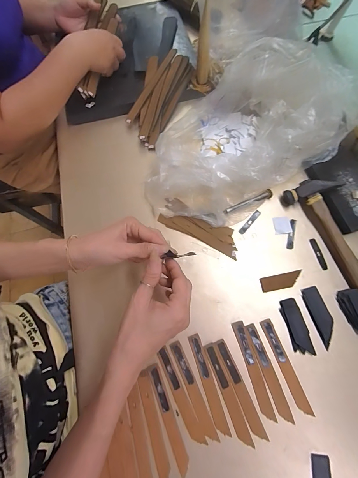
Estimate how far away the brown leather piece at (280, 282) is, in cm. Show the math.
Edges: (260, 282), (300, 274)
True size ≈ 6.6 cm
Size in pixels = √((300 - 260)² + (282 - 274)²) = 41 px
Focal length ≈ 240 px
Distance = focal length × true size / size in pixels = 240 × 6.6 / 41 = 38.6 cm
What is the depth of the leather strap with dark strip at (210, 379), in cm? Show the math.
Edges: (193, 334), (224, 435)
True size ≈ 14.9 cm
Size in pixels = √((224 - 193)² + (435 - 334)²) = 106 px
Distance = focal length × true size / size in pixels = 240 × 14.9 / 106 = 33.7 cm
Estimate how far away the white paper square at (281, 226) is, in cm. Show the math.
Edges: (273, 225), (291, 225)
True size ≈ 3.1 cm
Size in pixels = 291 - 273 = 18 px
Distance = focal length × true size / size in pixels = 240 × 3.1 / 18 = 41.3 cm
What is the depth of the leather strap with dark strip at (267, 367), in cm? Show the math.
Edges: (249, 324), (288, 422)
True size ≈ 14.9 cm
Size in pixels = √((288 - 249)² + (422 - 324)²) = 105 px
Distance = focal length × true size / size in pixels = 240 × 14.9 / 105 = 34.1 cm
